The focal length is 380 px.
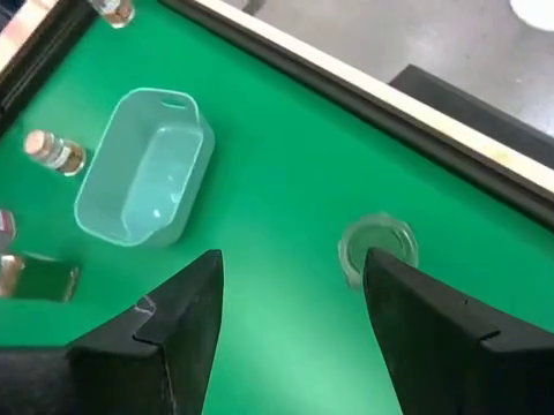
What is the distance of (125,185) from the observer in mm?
409

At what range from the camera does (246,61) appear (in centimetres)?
42.5

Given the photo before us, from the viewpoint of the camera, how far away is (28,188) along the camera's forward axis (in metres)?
0.49

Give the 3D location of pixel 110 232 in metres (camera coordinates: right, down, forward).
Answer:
(-0.169, 0.025, 0.374)

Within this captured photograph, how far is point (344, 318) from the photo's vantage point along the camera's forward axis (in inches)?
12.43

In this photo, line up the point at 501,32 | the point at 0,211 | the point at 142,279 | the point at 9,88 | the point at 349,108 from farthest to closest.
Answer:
1. the point at 501,32
2. the point at 9,88
3. the point at 0,211
4. the point at 142,279
5. the point at 349,108

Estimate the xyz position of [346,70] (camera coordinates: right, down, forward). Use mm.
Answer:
(68, -134, 368)

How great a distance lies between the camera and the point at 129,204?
41.2cm

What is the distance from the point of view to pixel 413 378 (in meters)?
0.08

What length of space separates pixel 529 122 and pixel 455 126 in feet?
3.29

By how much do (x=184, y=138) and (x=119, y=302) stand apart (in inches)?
7.46

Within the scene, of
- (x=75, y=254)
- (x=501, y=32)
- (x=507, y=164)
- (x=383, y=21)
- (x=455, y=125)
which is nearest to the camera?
(x=507, y=164)

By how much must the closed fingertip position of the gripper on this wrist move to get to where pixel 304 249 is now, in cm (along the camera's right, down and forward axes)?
(1.7, 2.0, 23.3)

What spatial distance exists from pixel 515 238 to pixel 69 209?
0.47 meters

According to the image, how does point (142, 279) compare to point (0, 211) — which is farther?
point (0, 211)

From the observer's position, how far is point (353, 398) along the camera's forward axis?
29.7 centimetres

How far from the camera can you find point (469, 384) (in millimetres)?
64

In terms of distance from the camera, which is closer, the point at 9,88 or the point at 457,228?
the point at 457,228

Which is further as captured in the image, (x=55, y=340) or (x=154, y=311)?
(x=55, y=340)

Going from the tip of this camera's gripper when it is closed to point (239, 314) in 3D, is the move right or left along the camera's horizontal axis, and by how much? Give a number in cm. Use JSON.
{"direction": "left", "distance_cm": 4.2}

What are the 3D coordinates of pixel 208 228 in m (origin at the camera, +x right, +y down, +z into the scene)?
(-0.070, 0.022, 0.381)

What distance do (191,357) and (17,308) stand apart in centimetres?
47.7

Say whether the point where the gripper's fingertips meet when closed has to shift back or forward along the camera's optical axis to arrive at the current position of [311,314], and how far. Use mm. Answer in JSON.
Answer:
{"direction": "forward", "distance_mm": 216}

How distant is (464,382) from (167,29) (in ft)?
1.72

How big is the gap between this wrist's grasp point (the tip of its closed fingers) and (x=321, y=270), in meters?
0.23

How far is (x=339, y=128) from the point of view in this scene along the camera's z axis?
1.195 ft

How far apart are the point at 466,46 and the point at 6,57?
1.28 m
